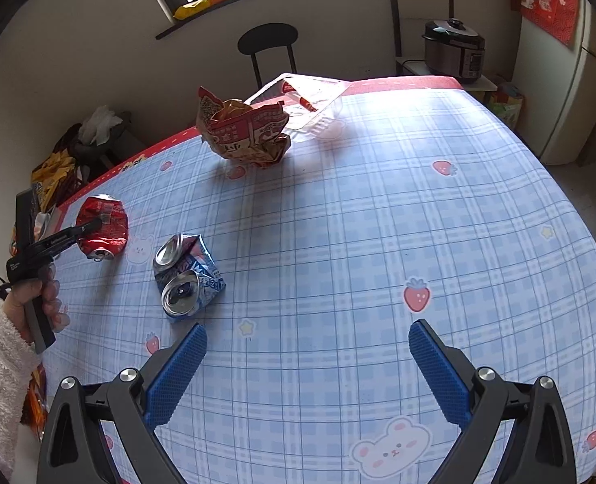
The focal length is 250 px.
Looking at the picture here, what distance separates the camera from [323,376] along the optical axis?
19.0 centimetres

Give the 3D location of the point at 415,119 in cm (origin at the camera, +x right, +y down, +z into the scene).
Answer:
(16.3, -17.3, 29.4)

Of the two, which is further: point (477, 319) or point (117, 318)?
point (117, 318)

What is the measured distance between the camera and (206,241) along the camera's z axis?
0.956 feet

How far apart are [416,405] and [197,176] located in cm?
39.8

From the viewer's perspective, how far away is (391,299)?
0.205m

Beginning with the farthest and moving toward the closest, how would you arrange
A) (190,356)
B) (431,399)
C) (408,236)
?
1. (408,236)
2. (431,399)
3. (190,356)

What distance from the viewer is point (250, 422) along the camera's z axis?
0.605 ft

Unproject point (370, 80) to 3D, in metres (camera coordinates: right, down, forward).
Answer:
(0.126, -0.289, 0.364)

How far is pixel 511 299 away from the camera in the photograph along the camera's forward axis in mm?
166

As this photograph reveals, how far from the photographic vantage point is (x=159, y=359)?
76mm

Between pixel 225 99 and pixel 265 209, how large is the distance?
42.38 inches

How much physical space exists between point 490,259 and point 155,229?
1.398 feet

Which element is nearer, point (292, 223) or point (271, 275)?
point (271, 275)

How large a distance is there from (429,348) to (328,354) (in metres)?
0.130

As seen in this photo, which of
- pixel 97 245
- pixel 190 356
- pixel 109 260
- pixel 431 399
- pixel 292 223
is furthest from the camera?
pixel 109 260

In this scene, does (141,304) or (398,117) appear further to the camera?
(398,117)

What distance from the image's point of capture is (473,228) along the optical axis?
0.682 feet

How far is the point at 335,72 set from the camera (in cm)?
104.7

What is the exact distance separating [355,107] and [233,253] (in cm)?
27.4

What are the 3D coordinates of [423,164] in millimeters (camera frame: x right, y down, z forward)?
(146, -93, 257)

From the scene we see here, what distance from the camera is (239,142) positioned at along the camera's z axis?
0.746 ft

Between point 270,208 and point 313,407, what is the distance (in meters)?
0.213
